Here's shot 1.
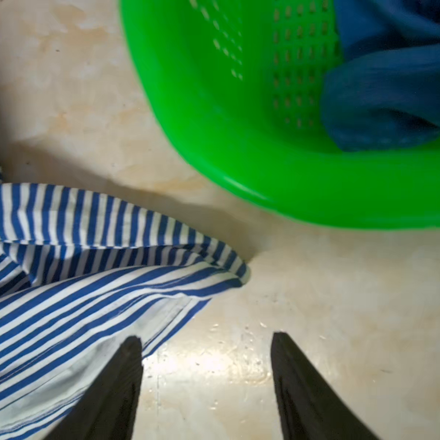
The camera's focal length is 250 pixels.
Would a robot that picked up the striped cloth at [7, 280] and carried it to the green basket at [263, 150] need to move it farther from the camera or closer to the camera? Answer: closer
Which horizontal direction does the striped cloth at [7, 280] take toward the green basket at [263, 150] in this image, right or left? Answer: right
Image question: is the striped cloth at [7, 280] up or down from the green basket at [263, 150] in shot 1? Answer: down
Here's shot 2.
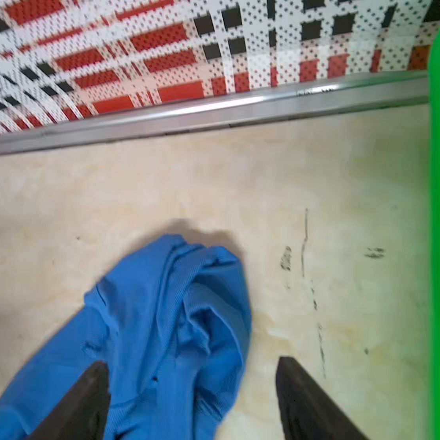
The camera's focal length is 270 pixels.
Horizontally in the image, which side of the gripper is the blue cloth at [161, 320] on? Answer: left
